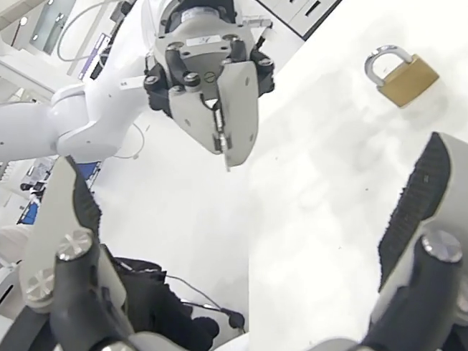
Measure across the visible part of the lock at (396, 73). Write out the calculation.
Real span ≈ 4.3 cm
Opposite edges: (379, 91), (415, 55)
Apparent span = √((415 − 379)² + (91 − 55)²) = 51 px
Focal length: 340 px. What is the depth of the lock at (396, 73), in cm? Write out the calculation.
Depth = focal length × real span ÷ apparent span = 340 × 4.3 ÷ 51 = 28.7 cm
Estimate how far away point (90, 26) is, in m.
5.143
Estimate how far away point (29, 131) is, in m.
0.480
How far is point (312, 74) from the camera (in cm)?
51.4
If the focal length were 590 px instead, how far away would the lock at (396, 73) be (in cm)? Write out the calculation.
Depth = focal length × real span ÷ apparent span = 590 × 4.3 ÷ 51 = 49.7 cm
